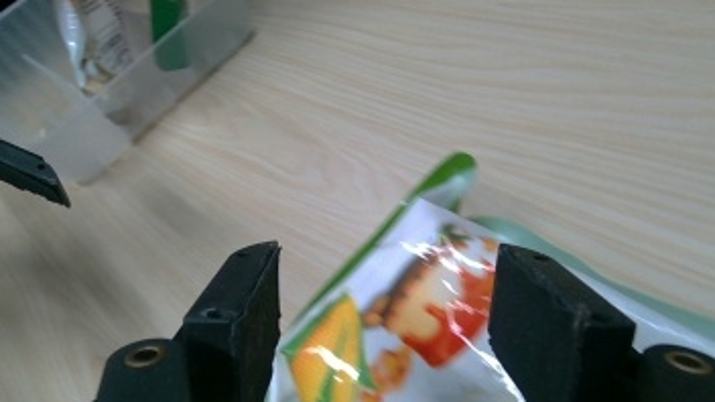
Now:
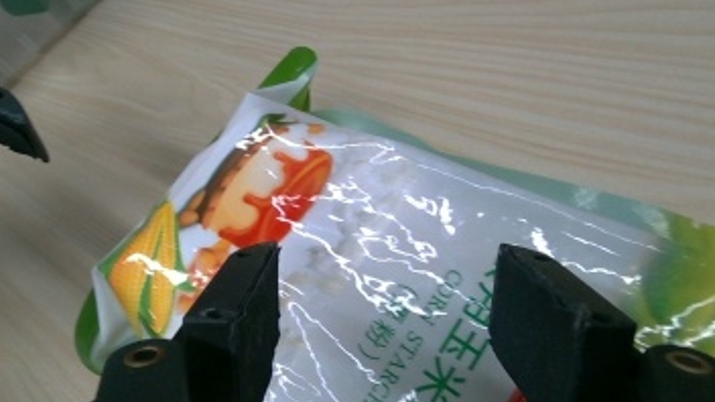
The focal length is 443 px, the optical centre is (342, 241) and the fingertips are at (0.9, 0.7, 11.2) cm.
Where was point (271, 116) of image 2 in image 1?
[444, 227]
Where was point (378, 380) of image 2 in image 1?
out of view
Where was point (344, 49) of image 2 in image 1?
[479, 140]
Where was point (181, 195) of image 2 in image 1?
[363, 294]
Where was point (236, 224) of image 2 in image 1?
[418, 332]
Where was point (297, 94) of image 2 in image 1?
[455, 197]
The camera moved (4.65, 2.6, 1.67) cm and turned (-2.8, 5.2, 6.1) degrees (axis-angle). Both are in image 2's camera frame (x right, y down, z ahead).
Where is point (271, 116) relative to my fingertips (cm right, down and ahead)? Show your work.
In image 1: (444, 227)
Lens distortion: small
With the camera's turn undone = (444, 227) rotated by (2.8, -5.2, -6.1) degrees = (400, 197)
Shift in x = 400 − 271 = 129 px
Pixels from centre = 400 − 342 = 58 px
Depth = (focal length × move right − pixels from centre × move ahead) / shift = (443 × 4.65 − 58 × 1.67) / 129 = (2059.95 − 96.86) / 129 = 1963.09 / 129 = 15.2 cm
Right of the camera = (x − centre x) × depth / focal length = (271 − 342) × 15.2 / 443 = -2.4 cm
Down from the camera = (y − centre y) × depth / focal length = (116 − 241) × 15.2 / 443 = -4.3 cm
From the fingertips = (right, down, depth) − fingertips = (-2.4, -4.3, 15.2) − (0.9, 0.7, 11.2) = (-3.3, -5.0, 4.0) cm
Between the fingers? no
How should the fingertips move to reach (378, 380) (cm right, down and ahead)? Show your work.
In image 1: out of view, so can't triangulate
Depth ≈ 12.1 cm
Right of the camera = (x − centre x) × depth / focal length = (378 − 342) × 12.1 / 443 = 1.0 cm
Down from the camera = (y − centre y) × depth / focal length = (380 − 241) × 12.1 / 443 = 3.8 cm
From the fingertips = (right, down, depth) − fingertips = (1.0, 3.8, 12.1) − (0.9, 0.7, 11.2) = (0.1, 3.1, 0.9) cm
Between the fingers? no
